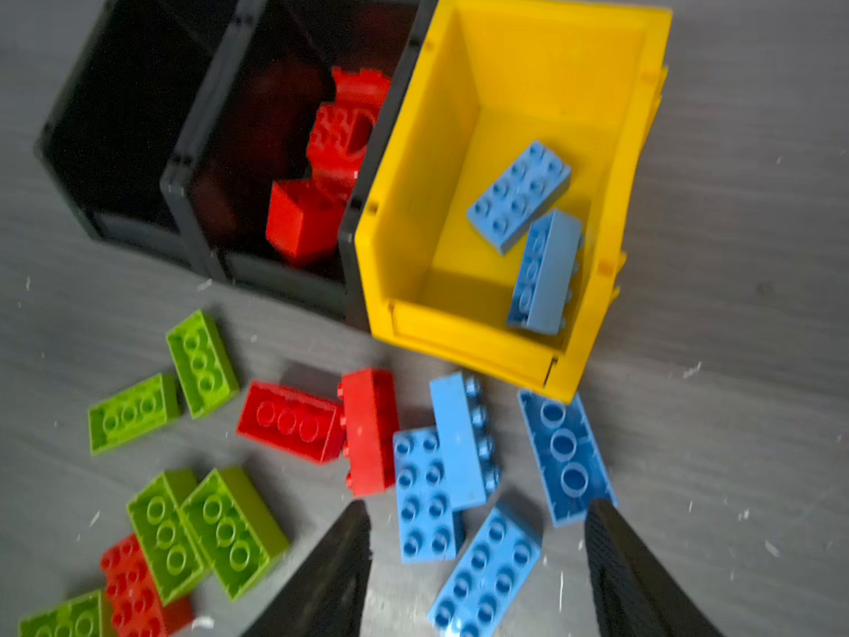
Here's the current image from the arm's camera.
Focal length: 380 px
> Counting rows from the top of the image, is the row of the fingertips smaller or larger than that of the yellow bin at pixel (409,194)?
Larger
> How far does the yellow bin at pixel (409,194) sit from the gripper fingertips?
Around 155 mm
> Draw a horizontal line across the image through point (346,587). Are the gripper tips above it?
Yes
